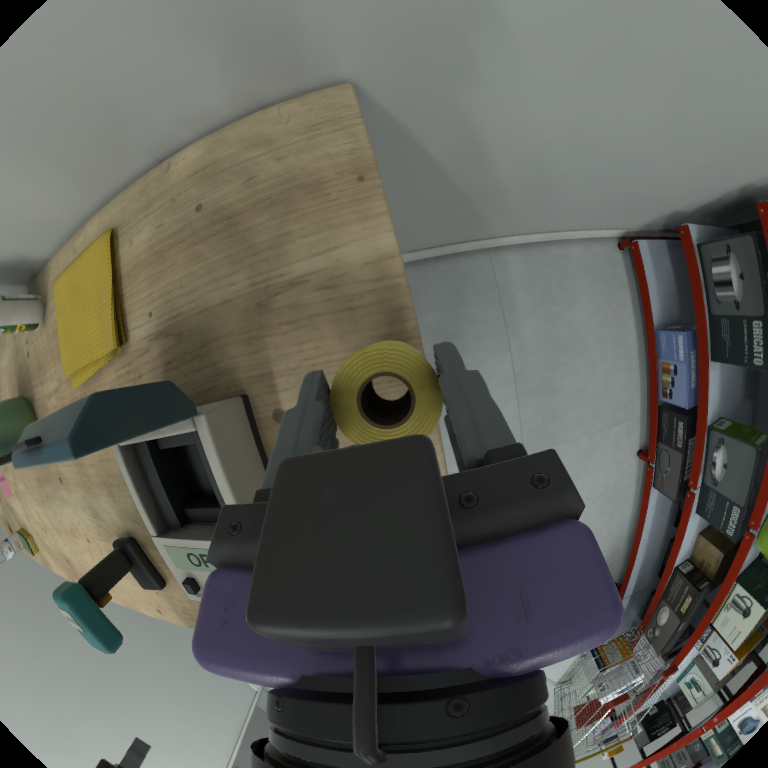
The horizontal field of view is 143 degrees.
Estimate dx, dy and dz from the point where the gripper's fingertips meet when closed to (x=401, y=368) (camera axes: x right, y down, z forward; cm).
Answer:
(0.9, -0.5, -1.1)

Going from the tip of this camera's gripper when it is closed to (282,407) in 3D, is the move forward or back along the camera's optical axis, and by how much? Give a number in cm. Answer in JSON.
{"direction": "forward", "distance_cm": 9.5}

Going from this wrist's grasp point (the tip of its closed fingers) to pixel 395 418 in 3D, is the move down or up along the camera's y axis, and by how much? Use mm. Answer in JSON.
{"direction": "down", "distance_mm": 21}

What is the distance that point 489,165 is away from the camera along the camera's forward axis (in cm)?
42.9

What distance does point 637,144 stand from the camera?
0.292 metres

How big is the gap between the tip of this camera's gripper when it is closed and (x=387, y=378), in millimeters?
85

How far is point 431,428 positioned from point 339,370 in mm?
54

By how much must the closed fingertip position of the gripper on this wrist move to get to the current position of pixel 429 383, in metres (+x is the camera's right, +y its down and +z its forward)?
(0.022, 0.002, -0.011)

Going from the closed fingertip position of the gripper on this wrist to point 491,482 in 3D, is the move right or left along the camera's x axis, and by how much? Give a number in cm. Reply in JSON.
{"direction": "right", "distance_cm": 2.6}

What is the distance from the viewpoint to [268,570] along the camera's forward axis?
3.8cm

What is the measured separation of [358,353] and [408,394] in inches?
2.12

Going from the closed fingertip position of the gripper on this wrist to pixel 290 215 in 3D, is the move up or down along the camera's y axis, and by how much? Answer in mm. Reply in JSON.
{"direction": "up", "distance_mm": 140}

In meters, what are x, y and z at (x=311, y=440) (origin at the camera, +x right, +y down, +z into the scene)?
(-0.027, 0.021, 0.111)

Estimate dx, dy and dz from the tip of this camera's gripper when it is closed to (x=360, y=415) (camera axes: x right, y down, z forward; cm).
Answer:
(-1.1, 1.8, -0.6)

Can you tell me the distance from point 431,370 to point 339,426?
0.054 m

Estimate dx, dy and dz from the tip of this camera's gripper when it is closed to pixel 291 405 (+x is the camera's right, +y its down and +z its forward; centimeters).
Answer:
(-7.8, 2.1, 9.4)

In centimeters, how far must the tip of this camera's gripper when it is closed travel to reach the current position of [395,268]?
11.3

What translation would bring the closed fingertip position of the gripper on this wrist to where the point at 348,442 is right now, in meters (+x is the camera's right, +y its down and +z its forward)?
(-0.029, 0.052, 0.096)

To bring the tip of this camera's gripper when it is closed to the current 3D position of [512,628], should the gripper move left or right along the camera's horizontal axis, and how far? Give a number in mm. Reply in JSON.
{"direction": "right", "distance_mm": 23}

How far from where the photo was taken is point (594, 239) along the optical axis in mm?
1001
